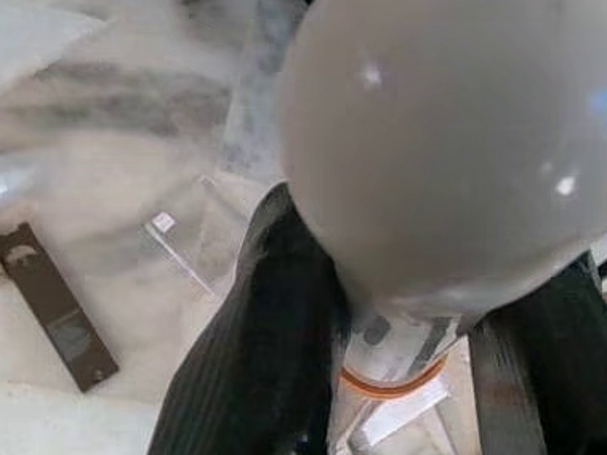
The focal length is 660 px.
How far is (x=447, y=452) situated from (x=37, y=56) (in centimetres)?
68.7

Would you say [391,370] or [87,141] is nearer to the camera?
[391,370]

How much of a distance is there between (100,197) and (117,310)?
132 mm

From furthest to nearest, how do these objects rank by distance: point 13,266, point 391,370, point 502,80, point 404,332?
point 13,266, point 391,370, point 404,332, point 502,80

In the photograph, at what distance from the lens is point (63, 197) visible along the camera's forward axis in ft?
2.501

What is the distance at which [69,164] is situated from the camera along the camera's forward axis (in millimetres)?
775

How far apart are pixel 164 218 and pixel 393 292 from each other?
2.405 ft

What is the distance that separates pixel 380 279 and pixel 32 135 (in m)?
0.787

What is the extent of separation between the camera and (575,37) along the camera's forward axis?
0.200 feet

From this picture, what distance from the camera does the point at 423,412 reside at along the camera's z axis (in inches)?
30.82

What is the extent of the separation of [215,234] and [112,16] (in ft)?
1.034

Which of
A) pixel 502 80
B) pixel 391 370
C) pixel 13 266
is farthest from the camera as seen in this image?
pixel 13 266

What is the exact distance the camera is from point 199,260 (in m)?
0.776

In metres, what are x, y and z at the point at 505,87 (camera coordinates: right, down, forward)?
(0.019, -0.013, 0.060)

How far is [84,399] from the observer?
0.718 meters

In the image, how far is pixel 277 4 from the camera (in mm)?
894

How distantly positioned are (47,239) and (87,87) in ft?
0.639

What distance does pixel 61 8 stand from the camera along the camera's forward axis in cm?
82.6

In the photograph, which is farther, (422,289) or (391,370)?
(391,370)

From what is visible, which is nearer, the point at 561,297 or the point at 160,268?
the point at 561,297

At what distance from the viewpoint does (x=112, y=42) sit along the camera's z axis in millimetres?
829

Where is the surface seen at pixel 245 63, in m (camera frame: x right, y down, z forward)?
(-0.076, -0.218, 0.861)

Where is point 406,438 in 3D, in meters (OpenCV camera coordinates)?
(0.122, 0.250, 0.775)
